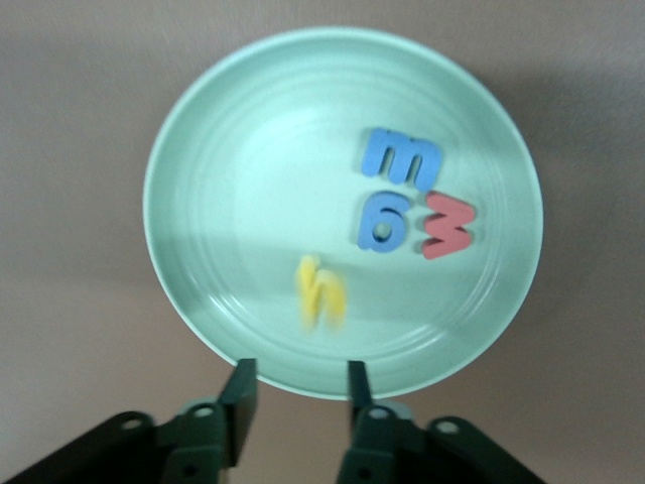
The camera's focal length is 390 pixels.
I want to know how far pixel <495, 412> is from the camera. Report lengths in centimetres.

26.1

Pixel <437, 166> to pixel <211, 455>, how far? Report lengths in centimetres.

15.8

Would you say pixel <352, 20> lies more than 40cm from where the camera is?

no

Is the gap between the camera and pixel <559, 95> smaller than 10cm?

no

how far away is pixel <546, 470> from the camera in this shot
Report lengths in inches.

10.8

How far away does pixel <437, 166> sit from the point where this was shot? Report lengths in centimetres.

19.3

